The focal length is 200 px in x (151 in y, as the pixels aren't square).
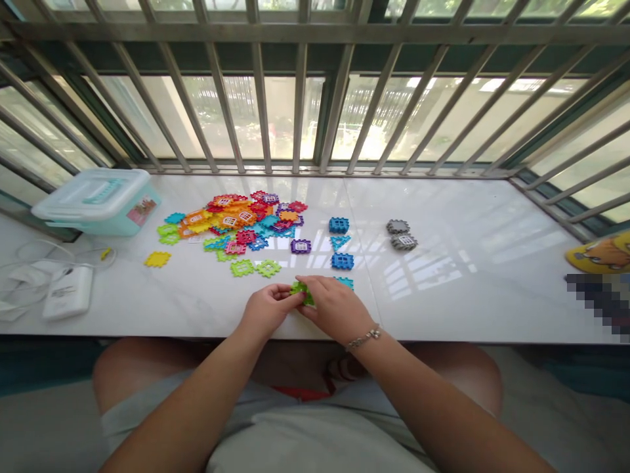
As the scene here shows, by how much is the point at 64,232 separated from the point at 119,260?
0.20 metres

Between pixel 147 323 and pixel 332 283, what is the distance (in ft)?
1.27

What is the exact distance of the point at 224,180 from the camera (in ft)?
2.40

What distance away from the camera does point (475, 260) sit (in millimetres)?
1074

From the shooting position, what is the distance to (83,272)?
1.307ft

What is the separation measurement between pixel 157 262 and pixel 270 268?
0.28m

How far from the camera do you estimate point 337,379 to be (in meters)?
0.76

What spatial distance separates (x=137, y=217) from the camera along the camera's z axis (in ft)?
1.63

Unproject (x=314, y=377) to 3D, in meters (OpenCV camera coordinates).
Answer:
(-0.003, 0.701, 0.759)

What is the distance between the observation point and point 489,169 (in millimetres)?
830

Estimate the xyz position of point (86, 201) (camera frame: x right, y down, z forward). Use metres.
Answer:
(-0.552, -0.112, 0.424)

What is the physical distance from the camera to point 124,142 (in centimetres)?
64.7

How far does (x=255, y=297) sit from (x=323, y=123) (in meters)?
0.69

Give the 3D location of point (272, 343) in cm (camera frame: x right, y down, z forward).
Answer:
(-20.0, 65.5, 91.3)

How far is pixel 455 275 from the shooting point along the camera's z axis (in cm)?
115.3

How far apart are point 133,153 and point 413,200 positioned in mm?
1146

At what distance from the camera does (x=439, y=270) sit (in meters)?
1.28
